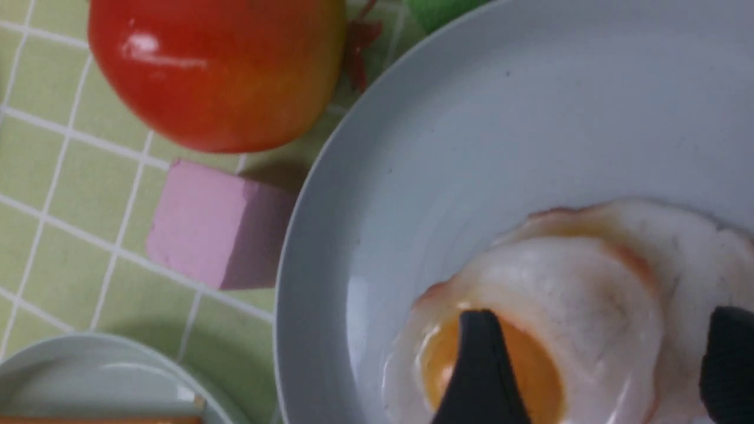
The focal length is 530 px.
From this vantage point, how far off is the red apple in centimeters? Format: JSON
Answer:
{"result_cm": 14.6}
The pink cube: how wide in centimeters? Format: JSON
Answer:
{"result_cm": 4.4}
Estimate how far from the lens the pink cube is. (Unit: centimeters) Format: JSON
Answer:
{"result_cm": 17.4}
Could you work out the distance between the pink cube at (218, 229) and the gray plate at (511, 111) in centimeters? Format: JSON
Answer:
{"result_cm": 10.2}
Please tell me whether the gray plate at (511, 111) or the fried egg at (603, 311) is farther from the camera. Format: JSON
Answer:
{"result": "gray plate"}
